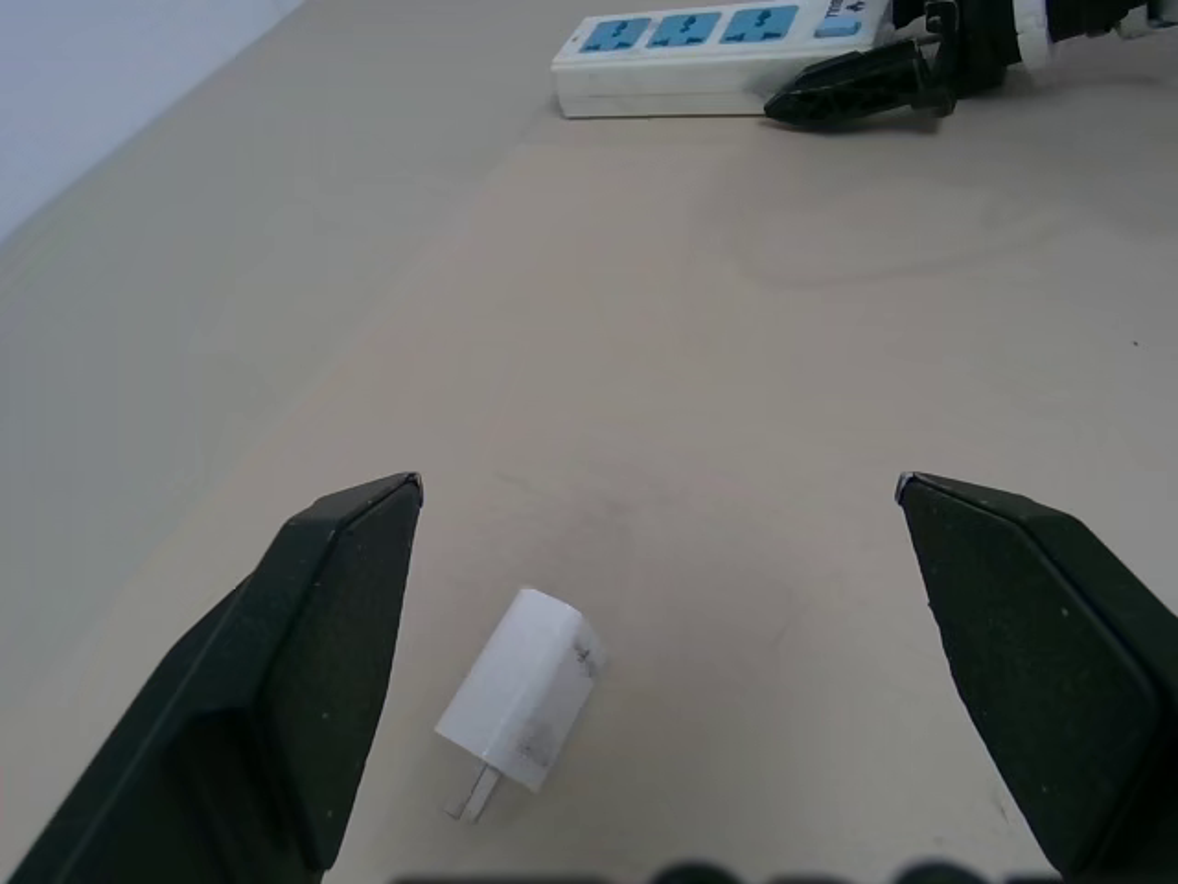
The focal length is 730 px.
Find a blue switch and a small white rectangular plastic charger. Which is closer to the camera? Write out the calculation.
Blue switch: pixel (681, 28), depth ≈ 37.9 cm
Small white rectangular plastic charger: pixel (518, 704), depth ≈ 17.8 cm
Comparison: 17.8 < 37.9
Closer: small white rectangular plastic charger
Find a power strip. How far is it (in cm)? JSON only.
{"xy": [709, 59], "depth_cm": 36.0}
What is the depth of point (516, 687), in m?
0.180
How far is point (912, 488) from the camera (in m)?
0.100
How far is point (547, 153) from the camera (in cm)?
38.6
